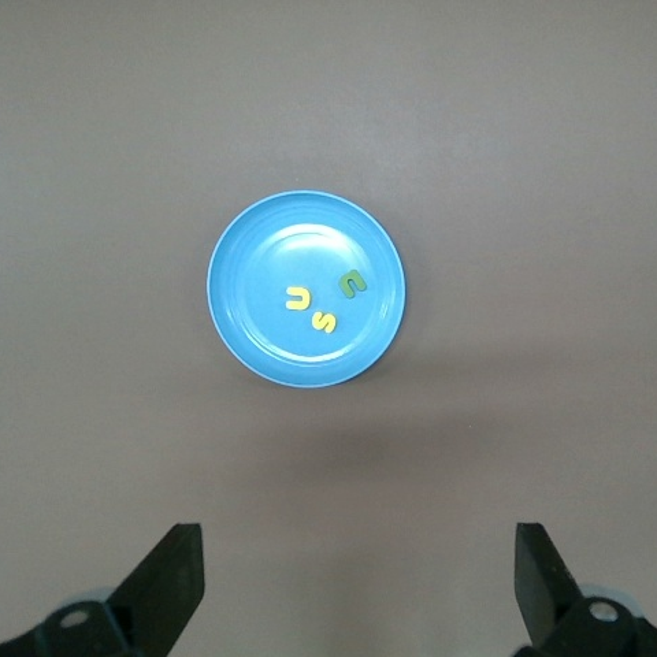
[request] is the gripper right of the blue plate at pixel column 305, row 279
Reply YES or NO.
[reply] YES.
[request] Would the blue plate at pixel column 305, row 279 remain out ahead of the end effector after it moves 20 centimetres forward? Reply YES or NO.
[reply] YES.
[request] The blue plate at pixel column 305, row 279: how far above or below the gripper axis, as the wrist camera sees it?
[reply] Up 8.4 centimetres.
